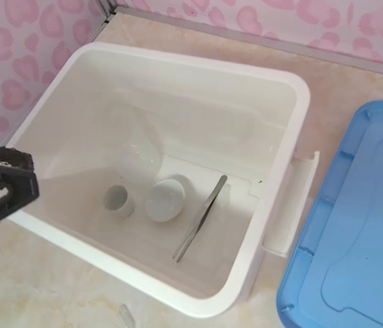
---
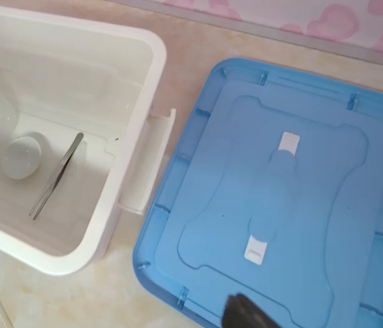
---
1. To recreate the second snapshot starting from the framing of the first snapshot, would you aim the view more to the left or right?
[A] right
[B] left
[A] right
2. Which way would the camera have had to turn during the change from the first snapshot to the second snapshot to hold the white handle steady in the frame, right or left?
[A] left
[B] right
[A] left
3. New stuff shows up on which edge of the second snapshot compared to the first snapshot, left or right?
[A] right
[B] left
[A] right
